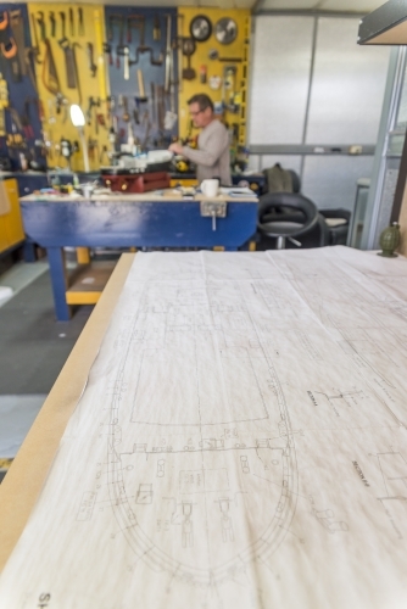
The red toolbox near x=137, y=182 — real length (meters)? Tell me briefly.
I'd put the red toolbox near x=137, y=182 at 0.46 m.
The blue workbench near x=129, y=227 — real length (meters)? Tell me briefly.
I'd put the blue workbench near x=129, y=227 at 1.54 m.
open gripper how much for the workbench leg near x=59, y=283 (meters)? Tell me briefly.
I'd estimate 0.10 m.
is the black office chair near x=289, y=218 thinner than 0.3 m across
Reply YES or NO.
NO
Width of the man near x=207, y=143 please. Report lengths in meters. Tell me briefly.
I'd put it at 0.46 m.
